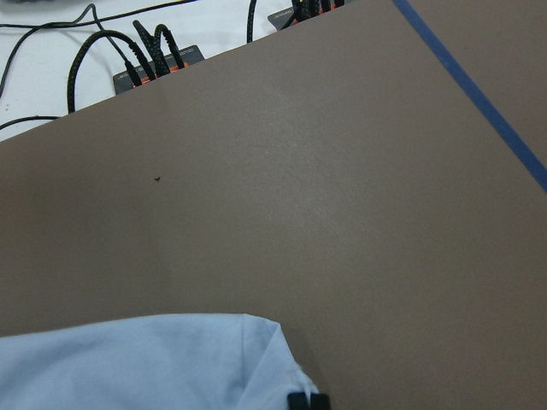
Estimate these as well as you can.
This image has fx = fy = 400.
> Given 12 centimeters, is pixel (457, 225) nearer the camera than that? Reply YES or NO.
NO
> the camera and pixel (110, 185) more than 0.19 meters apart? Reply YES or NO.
YES
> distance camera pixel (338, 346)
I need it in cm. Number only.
20.9
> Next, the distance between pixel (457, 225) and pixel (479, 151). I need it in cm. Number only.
5.4
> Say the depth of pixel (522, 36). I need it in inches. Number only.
11.2
